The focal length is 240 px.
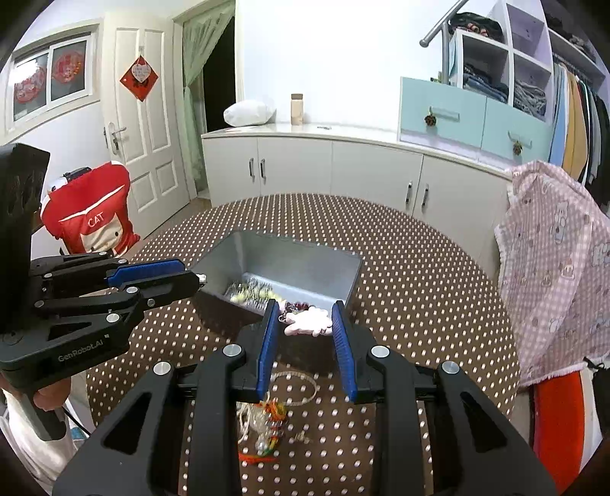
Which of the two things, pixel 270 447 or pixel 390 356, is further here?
pixel 270 447

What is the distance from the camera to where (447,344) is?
0.640ft

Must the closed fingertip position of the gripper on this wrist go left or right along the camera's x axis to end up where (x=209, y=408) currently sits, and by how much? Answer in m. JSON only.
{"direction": "left", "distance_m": 0.026}

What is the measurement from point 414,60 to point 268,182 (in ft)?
3.491

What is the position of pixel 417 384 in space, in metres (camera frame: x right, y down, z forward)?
(0.037, 0.044, 0.062)

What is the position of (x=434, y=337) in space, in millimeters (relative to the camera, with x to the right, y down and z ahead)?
(134, 91, 205)

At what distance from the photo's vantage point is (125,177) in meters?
0.754

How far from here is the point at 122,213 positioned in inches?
29.99

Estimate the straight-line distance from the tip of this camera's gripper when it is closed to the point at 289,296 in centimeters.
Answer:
13.2

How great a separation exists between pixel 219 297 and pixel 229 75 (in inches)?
89.86

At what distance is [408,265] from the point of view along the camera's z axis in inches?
11.96

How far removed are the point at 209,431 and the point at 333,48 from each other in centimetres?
154.7

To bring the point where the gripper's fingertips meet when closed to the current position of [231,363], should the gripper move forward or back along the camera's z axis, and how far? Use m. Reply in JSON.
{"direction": "back", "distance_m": 0.060}

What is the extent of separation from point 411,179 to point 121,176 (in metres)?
1.203

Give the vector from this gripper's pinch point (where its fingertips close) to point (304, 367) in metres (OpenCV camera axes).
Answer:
(-0.002, 0.065, 0.055)

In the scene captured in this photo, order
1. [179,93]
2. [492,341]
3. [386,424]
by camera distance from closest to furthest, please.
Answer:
[386,424]
[492,341]
[179,93]

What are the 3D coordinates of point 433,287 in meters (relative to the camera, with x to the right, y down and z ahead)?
(0.164, 0.049, 0.266)

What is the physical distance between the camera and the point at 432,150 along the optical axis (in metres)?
0.757

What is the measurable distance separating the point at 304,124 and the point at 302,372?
1394mm

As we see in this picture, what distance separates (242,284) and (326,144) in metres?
0.815

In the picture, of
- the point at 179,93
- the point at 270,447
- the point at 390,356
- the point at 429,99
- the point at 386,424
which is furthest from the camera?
the point at 179,93

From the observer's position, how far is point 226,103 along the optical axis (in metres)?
1.873

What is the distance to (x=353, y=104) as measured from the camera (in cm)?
115.2

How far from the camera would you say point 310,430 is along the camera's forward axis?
14.2cm

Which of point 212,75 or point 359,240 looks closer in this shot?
point 359,240

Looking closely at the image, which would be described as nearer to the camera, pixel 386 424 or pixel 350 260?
pixel 386 424

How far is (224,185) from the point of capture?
125.4 centimetres
